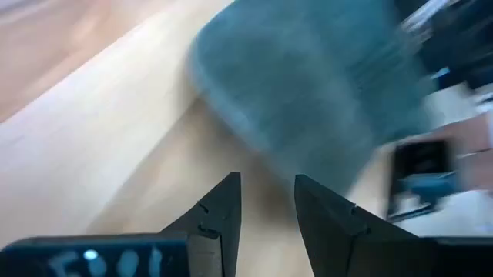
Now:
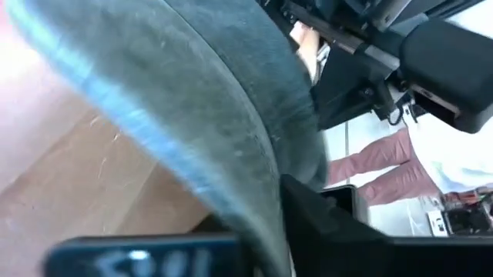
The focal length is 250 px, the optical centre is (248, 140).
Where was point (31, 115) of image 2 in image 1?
[182, 34]
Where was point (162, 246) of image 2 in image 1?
on the gripper
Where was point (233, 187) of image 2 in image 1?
moved
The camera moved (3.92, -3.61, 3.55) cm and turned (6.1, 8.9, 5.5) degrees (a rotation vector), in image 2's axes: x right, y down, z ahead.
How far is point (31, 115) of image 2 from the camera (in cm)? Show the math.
In image 1: (182, 34)
Lens distortion: small
With the camera's turn undone = (182, 34) rotated by (-6.1, -8.9, -5.5) degrees = (133, 68)
Parallax in x = 133 - 31 = 102 px
Pixels from centre = 133 - 248 = -115 px
Depth = (focal length * move right - pixels from centre * move ahead) / parallax = (250 * 3.92 - (-115) * 3.55) / 102 = (980 - (-408.25)) / 102 = 1388.25 / 102 = 13.6 cm
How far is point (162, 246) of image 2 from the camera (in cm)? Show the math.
In image 1: it moves with the camera, so can't triangulate
Depth: about 3.5 cm
